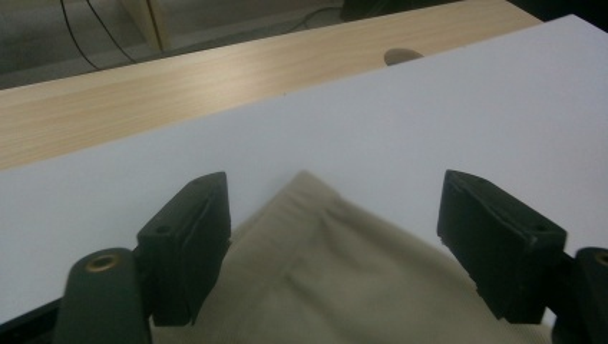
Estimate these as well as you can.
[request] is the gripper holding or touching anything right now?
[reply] a piece of beige fabric lies between its open fingers, but it doesn't look clearly gripped.
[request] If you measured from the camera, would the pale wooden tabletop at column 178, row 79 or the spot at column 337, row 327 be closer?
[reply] The spot at column 337, row 327.
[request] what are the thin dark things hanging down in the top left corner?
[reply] they look like a couple of thin black cables.
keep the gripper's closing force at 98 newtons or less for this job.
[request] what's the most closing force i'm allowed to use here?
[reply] 98 newtons
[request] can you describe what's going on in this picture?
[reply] two dark gripper fingers are spread apart at the bottom, with a folded piece of beige fabric between them. the fabric is on a plain white surface that lies over a pale wooden table. behind the table there's a dim area with some thin cables.
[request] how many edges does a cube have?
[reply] a cube has 12 edges.
